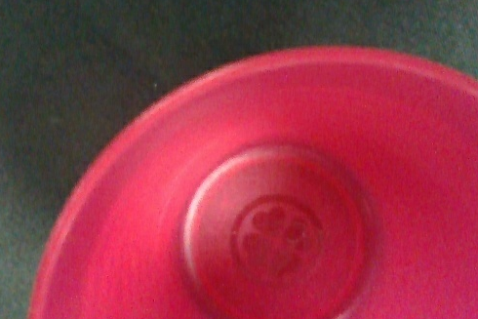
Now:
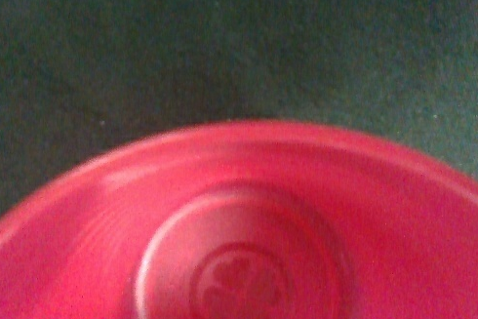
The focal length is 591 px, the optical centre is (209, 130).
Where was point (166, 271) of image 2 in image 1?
[210, 217]
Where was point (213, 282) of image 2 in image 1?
[251, 229]
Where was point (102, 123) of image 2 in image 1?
[155, 85]
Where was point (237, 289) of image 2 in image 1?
[273, 234]
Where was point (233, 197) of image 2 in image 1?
[268, 154]
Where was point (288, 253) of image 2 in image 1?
[318, 203]
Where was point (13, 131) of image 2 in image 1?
[75, 90]
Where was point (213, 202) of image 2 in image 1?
[250, 158]
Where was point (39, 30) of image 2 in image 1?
[100, 1]
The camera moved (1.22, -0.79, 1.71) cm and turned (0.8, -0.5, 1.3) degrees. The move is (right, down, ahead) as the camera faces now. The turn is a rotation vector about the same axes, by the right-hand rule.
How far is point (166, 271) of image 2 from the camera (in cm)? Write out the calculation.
In image 1: (210, 217)
Lens distortion: small
With the camera's turn undone = (210, 217) rotated by (-0.8, 0.5, -1.3) degrees = (217, 225)
Shift in x = 217 − 166 = 51 px
Pixels from centre = 217 − 209 = 8 px
Depth = (focal length × move right − pixels from centre × move ahead) ÷ shift = (591 × 1.22 − 8 × 1.71) ÷ 51 = (721.02 − 13.68) ÷ 51 = 707.34 ÷ 51 = 13.9 cm
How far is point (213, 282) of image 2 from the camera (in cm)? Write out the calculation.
In image 1: (251, 229)
Lens distortion: small
With the camera's turn undone = (251, 229) rotated by (-0.8, 0.5, -1.3) degrees = (259, 237)
Shift in x = 259 − 213 = 46 px
Pixels from centre = 259 − 209 = 50 px
Depth = (focal length × move right − pixels from centre × move ahead) ÷ shift = (591 × 1.22 − 50 × 1.71) ÷ 46 = (721.02 − 85.5) ÷ 46 = 635.52 ÷ 46 = 13.8 cm
